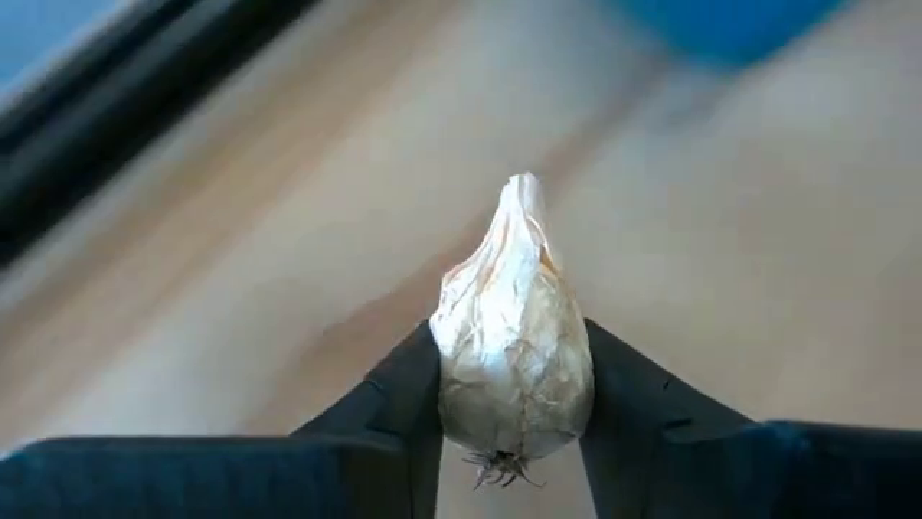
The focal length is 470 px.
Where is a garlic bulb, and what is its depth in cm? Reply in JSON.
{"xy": [507, 326], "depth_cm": 8.2}
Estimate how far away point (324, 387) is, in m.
0.119
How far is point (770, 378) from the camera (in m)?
0.120
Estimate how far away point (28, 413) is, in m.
0.118
